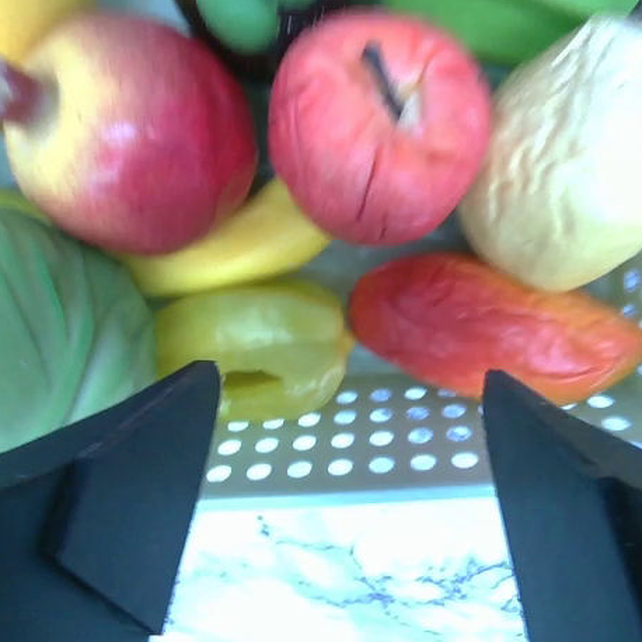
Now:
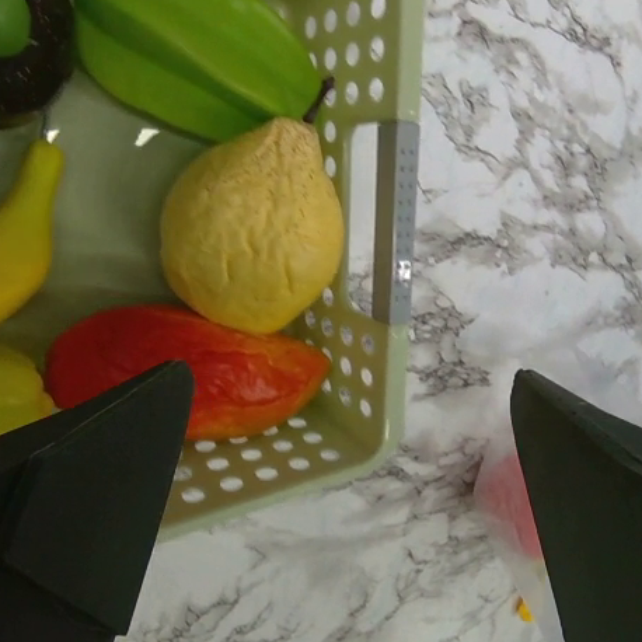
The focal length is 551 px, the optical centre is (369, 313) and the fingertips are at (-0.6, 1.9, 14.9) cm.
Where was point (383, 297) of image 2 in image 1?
out of view
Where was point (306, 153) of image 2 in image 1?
[620, 58]
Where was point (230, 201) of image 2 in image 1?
[508, 121]
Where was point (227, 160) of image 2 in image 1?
[519, 76]
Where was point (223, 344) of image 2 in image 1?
[515, 303]
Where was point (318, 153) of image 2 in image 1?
out of view
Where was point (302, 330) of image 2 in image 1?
[619, 294]
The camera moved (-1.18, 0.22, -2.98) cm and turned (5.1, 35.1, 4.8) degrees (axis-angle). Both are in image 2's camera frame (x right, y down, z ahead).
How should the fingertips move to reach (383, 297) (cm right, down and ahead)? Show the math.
Same point in image 1: out of view, so can't triangulate
Depth by eye ≈ 22.5 cm
Right of the camera = (x − centre x) × depth ÷ focal length = (383 − 369) × 22.5 ÷ 551 = 0.6 cm
Down from the camera = (y − centre y) × depth ÷ focal length = (297 − 313) × 22.5 ÷ 551 = -0.7 cm
From the fingertips = (right, down, depth) − fingertips = (0.6, -0.7, 22.5) − (-0.6, 1.9, 14.9) = (1.2, -2.6, 7.6) cm
Between the fingers? no
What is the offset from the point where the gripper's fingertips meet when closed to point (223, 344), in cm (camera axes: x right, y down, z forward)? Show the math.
Same point in image 1: (515, 303)
Lens distortion: small
Corrected for the turn = (515, 303) rotated by (-5.1, -35.1, -4.8) degrees = (167, 356)
Parallax in x = 167 − 223 = -56 px
Pixels from centre = 167 − 369 = -202 px
Depth = (focal length × move right − pixels from centre × move ahead) ÷ parallax = (551 × (-1.18) − (-202) × (-2.98)) ÷ (-56) = (-650.18 − 601.96) ÷ (-56) = -1252.14 ÷ (-56) = 22.4 cm
Right of the camera = (x − centre x) × depth ÷ focal length = (223 − 369) × 22.4 ÷ 551 = -5.9 cm
Down from the camera = (y − centre y) × depth ÷ focal length = (344 − 313) × 22.4 ÷ 551 = 1.3 cm
From the fingertips = (right, down, depth) − fingertips = (-5.9, 1.3, 22.4) − (-0.6, 1.9, 14.9) = (-5.3, -0.6, 7.5) cm
Between the fingers? no
